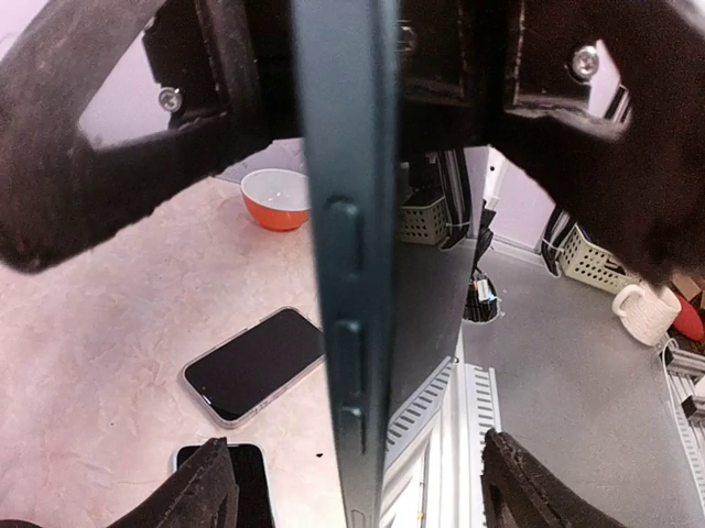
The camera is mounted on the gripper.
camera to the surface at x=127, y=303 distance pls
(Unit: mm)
370 mm
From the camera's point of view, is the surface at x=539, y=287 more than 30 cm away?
yes
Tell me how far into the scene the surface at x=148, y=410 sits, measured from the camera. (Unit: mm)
287 mm
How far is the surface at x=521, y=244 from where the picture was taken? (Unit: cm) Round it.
69 cm
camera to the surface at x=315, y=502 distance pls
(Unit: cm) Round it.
27 cm
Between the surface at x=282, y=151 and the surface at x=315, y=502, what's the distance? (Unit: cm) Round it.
56 cm
